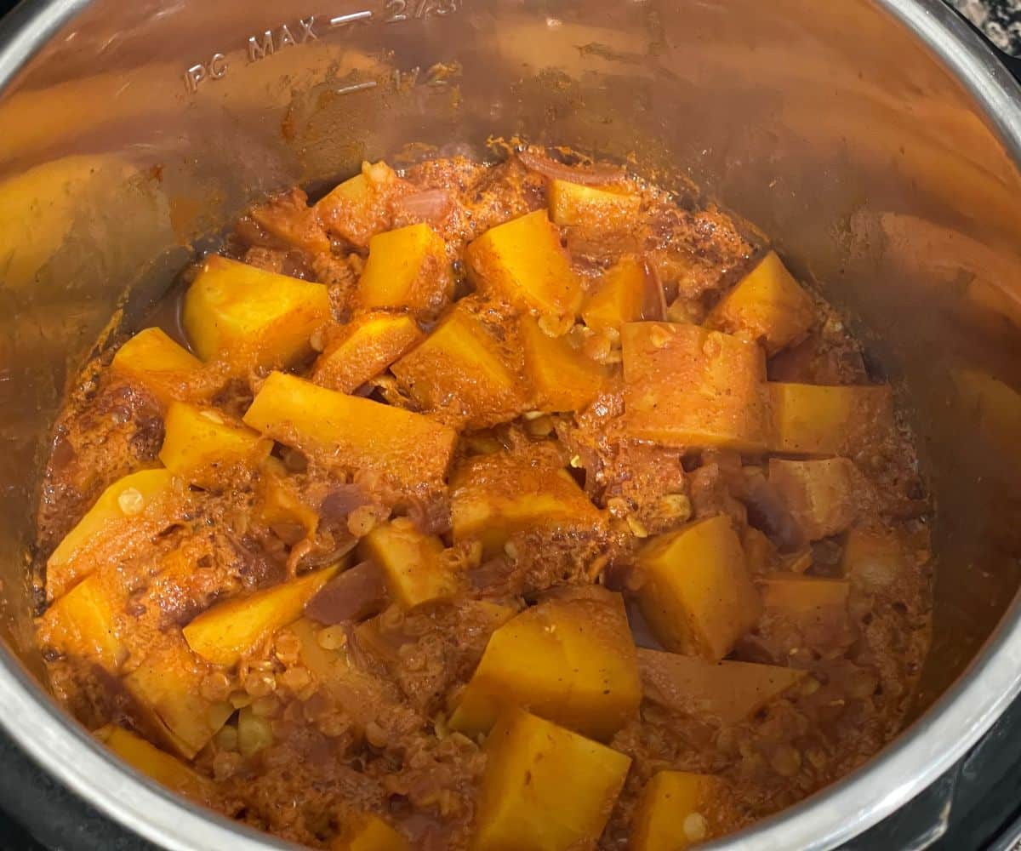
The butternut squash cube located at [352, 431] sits 37.3 cm from the camera.
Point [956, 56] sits 33.4 cm from the camera.
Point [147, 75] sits 36.5 cm from the camera.
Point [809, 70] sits 37.0 cm from the camera.
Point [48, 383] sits 38.1 cm from the camera.
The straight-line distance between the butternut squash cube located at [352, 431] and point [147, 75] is 9.5 cm.
